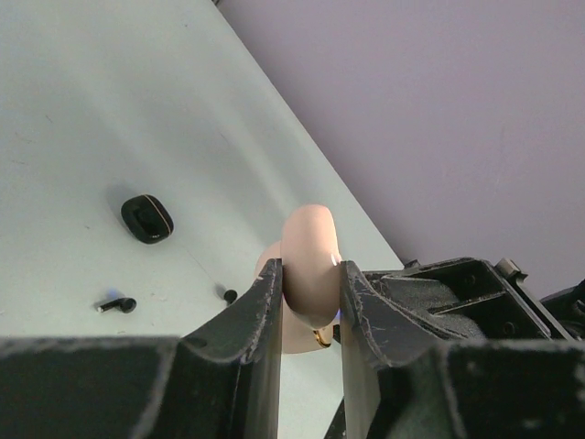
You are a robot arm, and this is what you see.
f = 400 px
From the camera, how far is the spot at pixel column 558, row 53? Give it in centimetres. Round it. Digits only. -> 61
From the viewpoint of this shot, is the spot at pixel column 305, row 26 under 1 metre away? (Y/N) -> Y
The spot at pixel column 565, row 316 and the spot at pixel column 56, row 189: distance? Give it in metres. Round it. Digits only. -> 0.44
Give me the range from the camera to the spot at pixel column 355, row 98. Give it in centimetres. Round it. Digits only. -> 79
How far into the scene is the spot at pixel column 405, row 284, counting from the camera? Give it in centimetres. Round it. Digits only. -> 18
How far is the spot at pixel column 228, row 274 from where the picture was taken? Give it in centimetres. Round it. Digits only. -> 49
